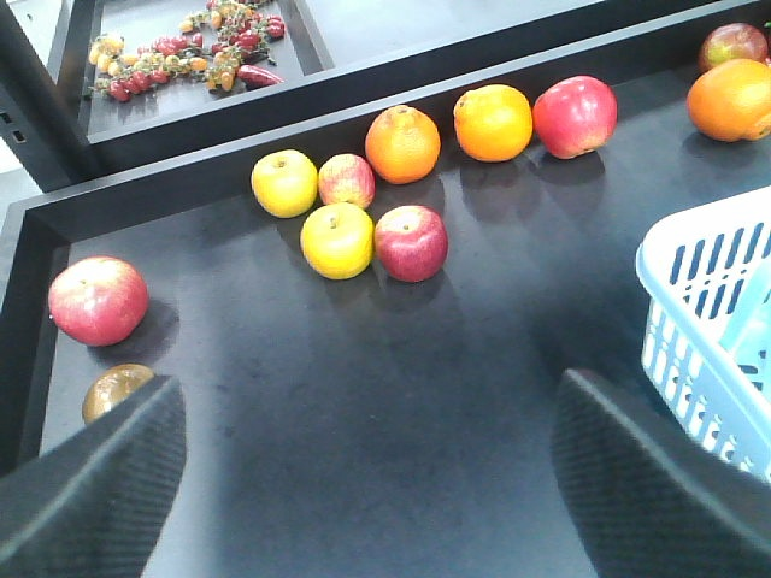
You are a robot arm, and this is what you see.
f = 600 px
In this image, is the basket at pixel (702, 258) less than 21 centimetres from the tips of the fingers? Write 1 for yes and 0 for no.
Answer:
0
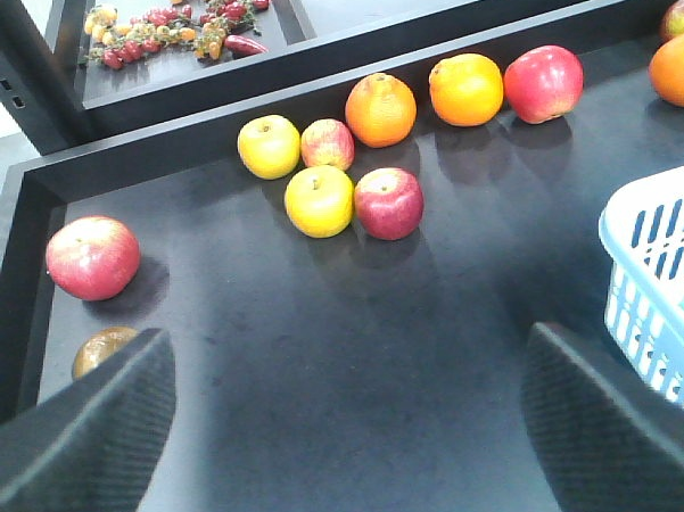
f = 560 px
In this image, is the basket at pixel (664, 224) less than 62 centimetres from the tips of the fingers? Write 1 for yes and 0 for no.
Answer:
1
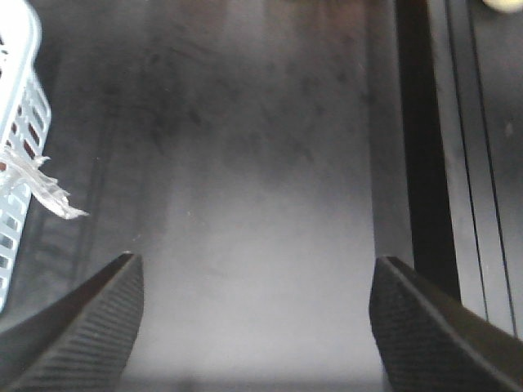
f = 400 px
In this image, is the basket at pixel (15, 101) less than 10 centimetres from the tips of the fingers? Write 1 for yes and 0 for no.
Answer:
0
